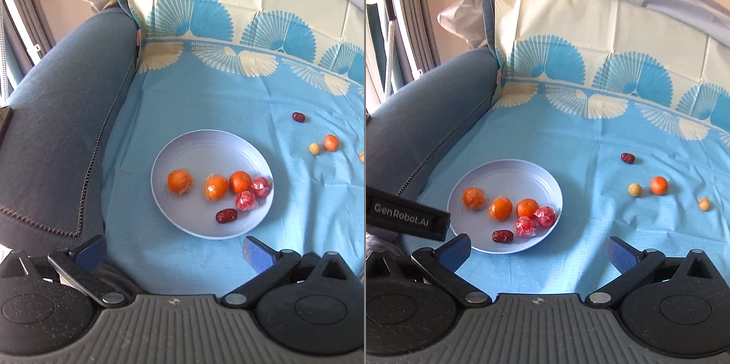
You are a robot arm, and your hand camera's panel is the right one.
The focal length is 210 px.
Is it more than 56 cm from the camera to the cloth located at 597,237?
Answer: no
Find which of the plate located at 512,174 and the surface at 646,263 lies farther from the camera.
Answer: The plate located at 512,174 is more distant.
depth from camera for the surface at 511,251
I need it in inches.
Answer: It's about 11.4 in away.
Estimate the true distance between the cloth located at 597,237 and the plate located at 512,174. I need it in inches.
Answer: Just about 7.7 in.
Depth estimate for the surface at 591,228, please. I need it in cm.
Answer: 32.9 cm, roughly.
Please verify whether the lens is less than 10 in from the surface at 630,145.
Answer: no
